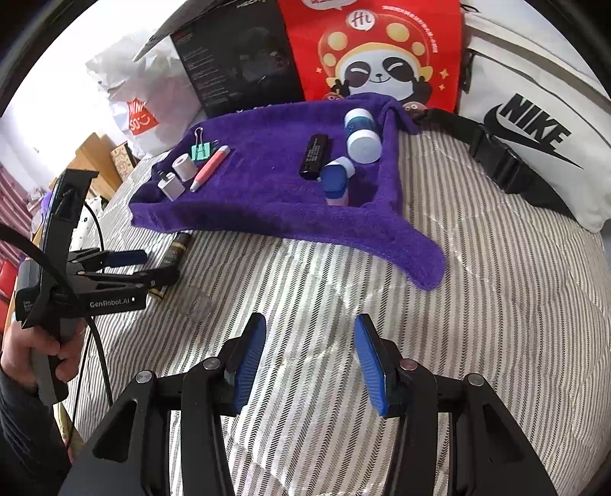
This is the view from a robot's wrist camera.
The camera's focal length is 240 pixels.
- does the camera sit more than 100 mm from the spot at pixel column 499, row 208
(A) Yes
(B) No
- (A)
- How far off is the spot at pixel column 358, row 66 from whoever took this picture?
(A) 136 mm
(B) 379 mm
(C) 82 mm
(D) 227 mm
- (D)
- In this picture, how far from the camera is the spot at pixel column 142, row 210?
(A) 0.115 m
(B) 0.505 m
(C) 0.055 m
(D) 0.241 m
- (D)
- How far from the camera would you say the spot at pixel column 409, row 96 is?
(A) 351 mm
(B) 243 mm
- (B)
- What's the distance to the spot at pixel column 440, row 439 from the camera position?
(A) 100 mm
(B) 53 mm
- (A)
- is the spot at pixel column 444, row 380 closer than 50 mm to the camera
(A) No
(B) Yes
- (A)
